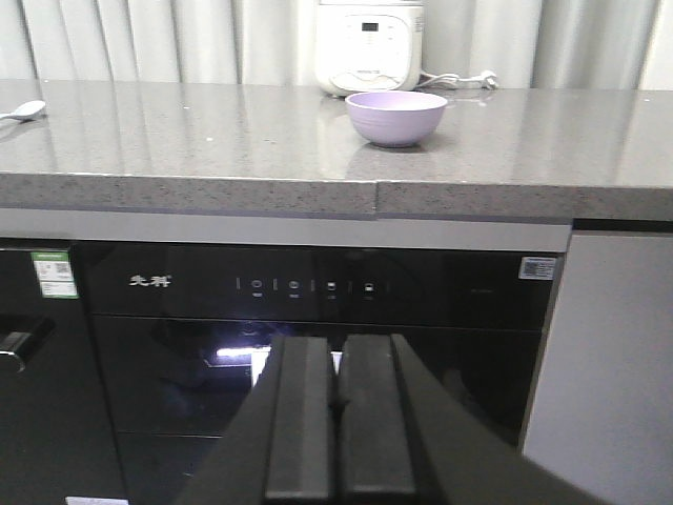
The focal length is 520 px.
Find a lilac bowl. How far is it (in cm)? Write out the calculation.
Location: (391, 118)
Edge pixels: (350, 118), (441, 118)
Size in the image = 441 - 350 = 91 px
True size ≈ 11.7 cm
Distance = focal length × true size / size in the image = 520 × 11.7 / 91 = 66.9 cm
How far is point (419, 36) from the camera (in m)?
0.969
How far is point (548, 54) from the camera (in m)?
1.125
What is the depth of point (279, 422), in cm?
8.6
